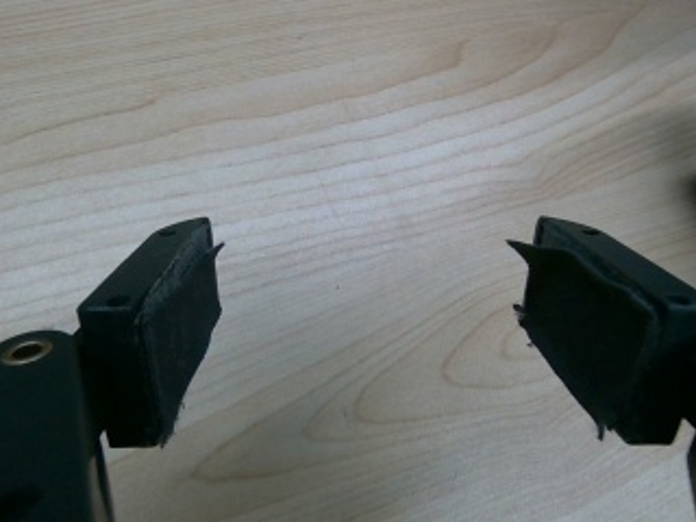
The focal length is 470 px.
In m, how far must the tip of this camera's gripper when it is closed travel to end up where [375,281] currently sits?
0.039

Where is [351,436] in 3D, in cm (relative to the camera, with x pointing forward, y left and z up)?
(13.0, -0.1, -4.9)

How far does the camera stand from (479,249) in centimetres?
16.3

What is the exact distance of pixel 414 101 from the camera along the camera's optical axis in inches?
7.39

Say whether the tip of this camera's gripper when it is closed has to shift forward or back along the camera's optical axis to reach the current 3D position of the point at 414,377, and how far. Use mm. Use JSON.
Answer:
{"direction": "forward", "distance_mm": 28}

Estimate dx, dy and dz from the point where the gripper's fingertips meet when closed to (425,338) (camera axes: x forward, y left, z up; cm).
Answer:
(3.3, -1.6, -1.7)

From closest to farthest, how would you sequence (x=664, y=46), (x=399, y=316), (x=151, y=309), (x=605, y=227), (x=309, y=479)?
(x=151, y=309) < (x=309, y=479) < (x=399, y=316) < (x=605, y=227) < (x=664, y=46)

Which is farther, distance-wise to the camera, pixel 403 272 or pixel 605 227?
pixel 605 227

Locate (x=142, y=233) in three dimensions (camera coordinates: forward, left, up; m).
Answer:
(0.147, 0.065, 0.009)

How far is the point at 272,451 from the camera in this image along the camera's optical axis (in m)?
0.126

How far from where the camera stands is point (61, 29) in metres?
0.177

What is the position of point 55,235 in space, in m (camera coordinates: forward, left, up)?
(0.142, 0.090, 0.008)

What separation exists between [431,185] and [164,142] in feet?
0.315

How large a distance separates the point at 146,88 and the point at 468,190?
12.4 cm

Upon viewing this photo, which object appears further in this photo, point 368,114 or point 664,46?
point 664,46

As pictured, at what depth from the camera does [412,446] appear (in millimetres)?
132

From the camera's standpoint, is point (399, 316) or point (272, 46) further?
point (272, 46)

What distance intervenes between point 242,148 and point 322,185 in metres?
0.032

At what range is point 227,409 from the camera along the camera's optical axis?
0.422 feet

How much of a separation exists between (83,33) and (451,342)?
17.8 cm

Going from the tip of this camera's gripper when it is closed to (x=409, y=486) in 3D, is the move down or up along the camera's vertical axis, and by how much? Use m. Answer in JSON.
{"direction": "down", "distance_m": 0.054}

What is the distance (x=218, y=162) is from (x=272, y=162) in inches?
0.74

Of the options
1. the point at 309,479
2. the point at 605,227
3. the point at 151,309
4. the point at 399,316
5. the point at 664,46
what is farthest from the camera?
the point at 664,46

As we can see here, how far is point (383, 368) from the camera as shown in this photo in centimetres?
14.0

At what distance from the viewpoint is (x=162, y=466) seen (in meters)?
0.120

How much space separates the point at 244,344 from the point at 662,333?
10.3 cm

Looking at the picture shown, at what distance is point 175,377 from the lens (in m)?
0.081
